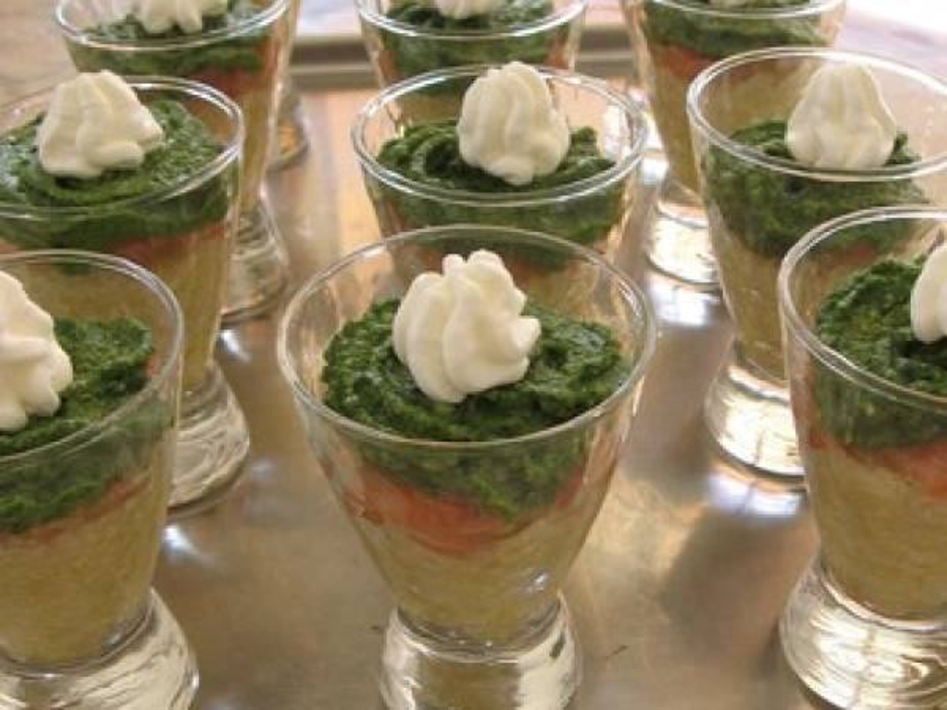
The range from the camera to the arugula pesto at pixel (480, 417) is 32.4 cm.
As far as I can tell, the glass foot at pixel (209, 444) is 41.4 cm from the camera.
Looking through the camera, the white whipped cream dollop at pixel (464, 328) is about 32.2 cm away.
In this photo, of the layered dessert glass at pixel (504, 202) and the glass rim at pixel (447, 445), the one closer to the camera is the glass rim.
Depth comparison of pixel (13, 166) and pixel (504, 357): the farther is pixel (13, 166).
